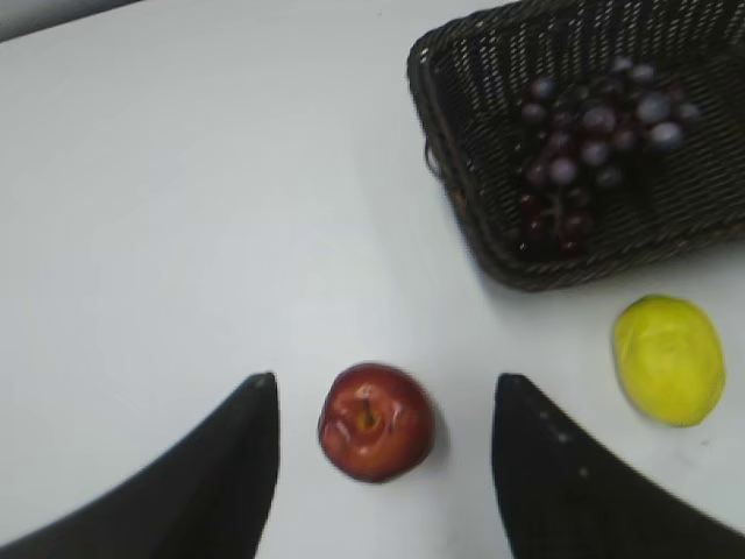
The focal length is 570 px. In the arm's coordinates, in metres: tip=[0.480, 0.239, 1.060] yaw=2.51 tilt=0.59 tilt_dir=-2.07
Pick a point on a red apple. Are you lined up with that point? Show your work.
Red apple: at (376, 425)
Where the gripper would land: (409, 403)
Gap right in the image ~ -0.019 m
Gap up in the image ~ -0.013 m
Image right, in the arm's axes = (cos(yaw), sin(yaw)) = (cos(2.51), sin(2.51)) = (-0.807, 0.590)
Image up, in the arm's axes = (-sin(yaw), cos(yaw)) = (-0.590, -0.807)
Move = gap right * image right + gap up * image up = -0.019 * (-0.807, 0.590) + (-0.013) * (-0.590, -0.807) = (0.023, -0.001) m
Goal = tip + move = (0.480, 0.239) + (0.023, -0.001) = (0.503, 0.238) m
Length of the move = sqrt(0.023**2 + (-0.001)**2) = 0.023 m
Lined up (within 0.02 m)? 0.023 >= 0.02, so no
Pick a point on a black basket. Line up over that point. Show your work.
Black basket: at (472, 66)
Where the gripper would land: (409, 403)
Gap right in the image ~ 0.044 m
Gap up in the image ~ 0.238 m
Image right, in the arm's axes = (cos(yaw), sin(yaw)) = (cos(2.51), sin(2.51)) = (-0.807, 0.590)
Image up, in the arm's axes = (-sin(yaw), cos(yaw)) = (-0.590, -0.807)
Move = gap right * image right + gap up * image up = 0.044 * (-0.807, 0.590) + 0.238 * (-0.590, -0.807) = (-0.176, -0.166) m
Goal = tip + move = (0.480, 0.239) + (-0.176, -0.166) = (0.304, 0.073) m
Length of the move = sqrt((-0.176)**2 + (-0.166)**2) = 0.242 m
Lined up before the move (within 0.02 m)? 0.242 >= 0.02, so no
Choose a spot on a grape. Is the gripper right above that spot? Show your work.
Grape: at (653, 110)
Where the gripper would land: (409, 403)
Gap right in the image ~ 0.179 m
Gap up in the image ~ 0.213 m
Image right, in the arm's axes = (cos(yaw), sin(yaw)) = (cos(2.51), sin(2.51)) = (-0.807, 0.590)
Image up, in the arm's axes = (-sin(yaw), cos(yaw)) = (-0.590, -0.807)
Move = gap right * image right + gap up * image up = 0.179 * (-0.807, 0.590) + 0.213 * (-0.590, -0.807) = (-0.270, -0.066) m
Goal = tip + move = (0.480, 0.239) + (-0.270, -0.066) = (0.210, 0.173) m
Length of the move = sqrt((-0.270)**2 + (-0.066)**2) = 0.278 m
Lined up (within 0.02 m)? 0.278 >= 0.02, so no
